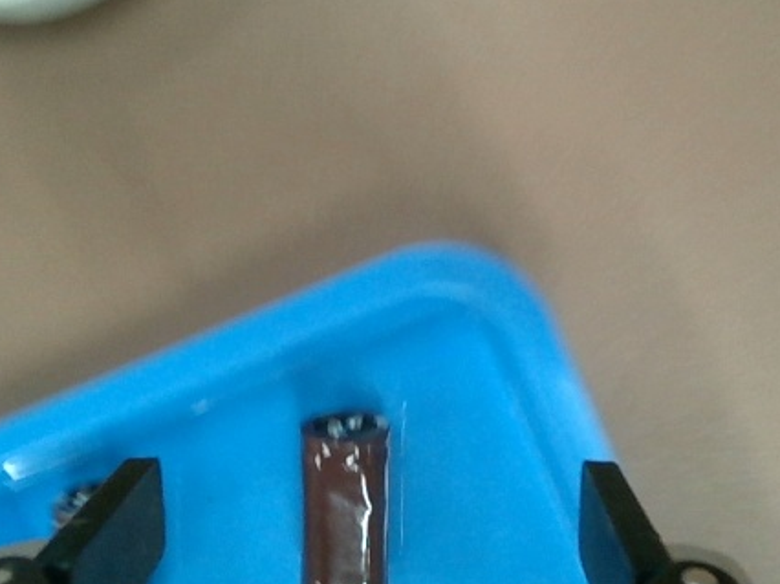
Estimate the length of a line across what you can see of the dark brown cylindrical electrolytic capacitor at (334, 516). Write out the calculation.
True span: about 2.5 cm
Edge pixels: (304, 516), (387, 516)
Apparent span = 387 - 304 = 83 px
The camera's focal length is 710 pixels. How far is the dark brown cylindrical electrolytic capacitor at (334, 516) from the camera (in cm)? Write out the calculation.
Distance = focal length * true span / apparent span = 710 * 2.5 / 83 = 21.4 cm
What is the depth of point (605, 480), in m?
0.14
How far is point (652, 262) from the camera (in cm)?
22.6
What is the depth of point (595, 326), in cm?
23.0
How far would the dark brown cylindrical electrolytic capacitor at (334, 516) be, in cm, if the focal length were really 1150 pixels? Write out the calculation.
Distance = focal length * true span / apparent span = 1150 * 2.5 / 83 = 34.6 cm
